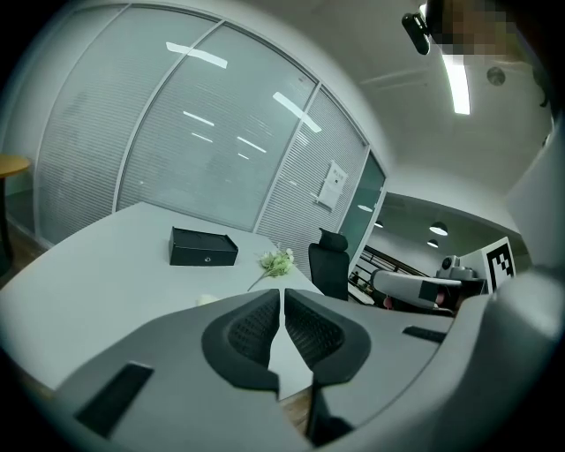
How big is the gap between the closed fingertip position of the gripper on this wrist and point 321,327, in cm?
4.5

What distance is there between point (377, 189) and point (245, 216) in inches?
98.81

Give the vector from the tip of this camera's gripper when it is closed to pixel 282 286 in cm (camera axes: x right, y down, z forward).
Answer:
(-0.6, 20.6, 42.0)

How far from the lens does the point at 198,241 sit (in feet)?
1.492

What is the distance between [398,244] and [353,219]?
1703 millimetres

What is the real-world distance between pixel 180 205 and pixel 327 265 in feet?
3.927

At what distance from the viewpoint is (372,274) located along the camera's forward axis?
0.487 feet

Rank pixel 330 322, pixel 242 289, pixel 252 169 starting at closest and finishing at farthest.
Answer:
pixel 330 322 < pixel 242 289 < pixel 252 169

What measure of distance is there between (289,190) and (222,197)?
0.596 meters

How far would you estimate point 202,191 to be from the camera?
0.874 m

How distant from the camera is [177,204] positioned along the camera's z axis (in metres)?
0.809

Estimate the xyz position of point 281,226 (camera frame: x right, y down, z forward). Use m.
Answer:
(-0.004, 0.018, 1.300)

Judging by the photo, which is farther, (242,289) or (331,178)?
(331,178)

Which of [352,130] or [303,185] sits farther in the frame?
[352,130]

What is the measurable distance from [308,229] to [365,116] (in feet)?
6.501

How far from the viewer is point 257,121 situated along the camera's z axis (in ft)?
2.923

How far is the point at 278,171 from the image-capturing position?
1.109m

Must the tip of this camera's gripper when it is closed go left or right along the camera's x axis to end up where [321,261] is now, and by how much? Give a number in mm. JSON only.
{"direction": "right", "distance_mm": 303}

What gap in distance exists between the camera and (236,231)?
0.982 metres

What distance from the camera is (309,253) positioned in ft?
3.136

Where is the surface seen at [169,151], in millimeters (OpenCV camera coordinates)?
(-751, -490, 669)

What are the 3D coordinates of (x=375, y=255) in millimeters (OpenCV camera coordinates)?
(1994, 659, 2461)

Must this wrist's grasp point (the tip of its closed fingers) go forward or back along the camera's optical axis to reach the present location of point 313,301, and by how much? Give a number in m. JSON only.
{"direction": "back", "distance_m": 0.023}

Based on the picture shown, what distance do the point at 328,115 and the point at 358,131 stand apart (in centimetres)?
64.1

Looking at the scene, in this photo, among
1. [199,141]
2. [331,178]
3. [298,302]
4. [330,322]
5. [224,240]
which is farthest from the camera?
[331,178]

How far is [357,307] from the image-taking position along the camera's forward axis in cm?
6.8
